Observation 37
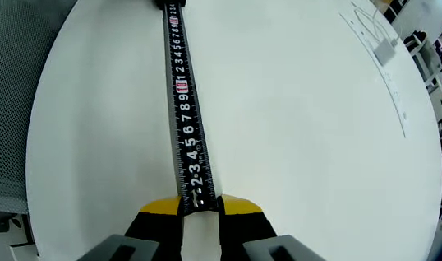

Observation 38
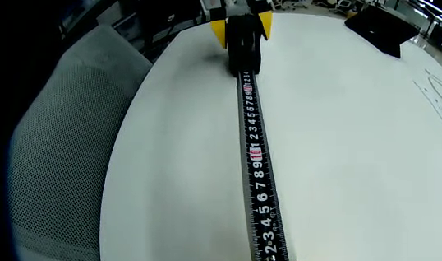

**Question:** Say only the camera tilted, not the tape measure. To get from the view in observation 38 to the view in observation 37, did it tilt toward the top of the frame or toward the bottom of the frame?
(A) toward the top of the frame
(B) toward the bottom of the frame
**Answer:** B

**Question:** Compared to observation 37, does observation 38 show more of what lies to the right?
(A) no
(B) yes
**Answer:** A

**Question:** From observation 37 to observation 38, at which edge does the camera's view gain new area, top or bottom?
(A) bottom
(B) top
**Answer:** B

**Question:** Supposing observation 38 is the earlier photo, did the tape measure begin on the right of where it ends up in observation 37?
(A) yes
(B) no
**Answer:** A

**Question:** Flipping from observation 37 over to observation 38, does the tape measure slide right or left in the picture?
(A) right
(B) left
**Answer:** A

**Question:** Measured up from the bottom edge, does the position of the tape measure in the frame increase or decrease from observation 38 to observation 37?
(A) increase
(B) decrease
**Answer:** A

